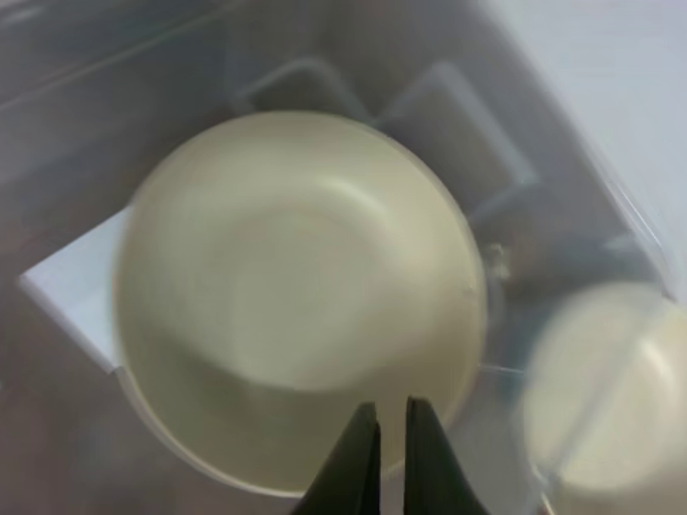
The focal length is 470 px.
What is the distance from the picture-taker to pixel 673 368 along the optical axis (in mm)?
396

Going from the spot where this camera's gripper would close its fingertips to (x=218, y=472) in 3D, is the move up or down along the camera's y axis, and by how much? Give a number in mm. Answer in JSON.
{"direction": "down", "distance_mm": 65}

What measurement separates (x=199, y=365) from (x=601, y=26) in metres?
0.402

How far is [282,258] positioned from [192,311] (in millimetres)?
62

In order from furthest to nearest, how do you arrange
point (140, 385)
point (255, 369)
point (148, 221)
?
point (255, 369) > point (148, 221) > point (140, 385)

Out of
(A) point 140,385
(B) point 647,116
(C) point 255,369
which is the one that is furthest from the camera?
(B) point 647,116

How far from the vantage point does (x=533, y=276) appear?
0.390 m

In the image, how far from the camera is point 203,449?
0.230 meters

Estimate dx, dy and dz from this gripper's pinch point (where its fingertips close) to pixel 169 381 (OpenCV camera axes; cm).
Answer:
(-9.7, 2.9, 15.3)

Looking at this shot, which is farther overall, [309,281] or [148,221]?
[309,281]

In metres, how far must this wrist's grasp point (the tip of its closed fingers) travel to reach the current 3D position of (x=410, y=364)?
0.201

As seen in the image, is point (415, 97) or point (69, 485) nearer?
point (69, 485)

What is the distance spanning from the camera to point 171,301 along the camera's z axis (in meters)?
0.266

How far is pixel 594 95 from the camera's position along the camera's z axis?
406mm

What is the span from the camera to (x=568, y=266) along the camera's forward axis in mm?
407

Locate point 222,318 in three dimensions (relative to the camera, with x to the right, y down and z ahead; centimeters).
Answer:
(-7.0, 3.6, 28.1)

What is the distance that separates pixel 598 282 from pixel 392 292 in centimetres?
23.3

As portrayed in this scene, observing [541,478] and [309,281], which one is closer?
[309,281]

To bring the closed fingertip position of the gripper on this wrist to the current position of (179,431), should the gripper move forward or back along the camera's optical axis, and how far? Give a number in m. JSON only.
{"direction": "forward", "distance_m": 0.135}

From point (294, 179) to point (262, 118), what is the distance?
0.044 m

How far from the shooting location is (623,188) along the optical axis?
432mm

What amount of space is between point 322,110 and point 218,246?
0.142 m

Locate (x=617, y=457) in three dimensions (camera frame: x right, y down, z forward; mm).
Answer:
(232, 169, 373)

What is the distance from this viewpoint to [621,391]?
39.3cm

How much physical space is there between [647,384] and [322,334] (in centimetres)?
31.8

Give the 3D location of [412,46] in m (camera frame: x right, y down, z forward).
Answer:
(0.062, -0.187, 0.407)

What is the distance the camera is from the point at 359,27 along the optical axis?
393mm
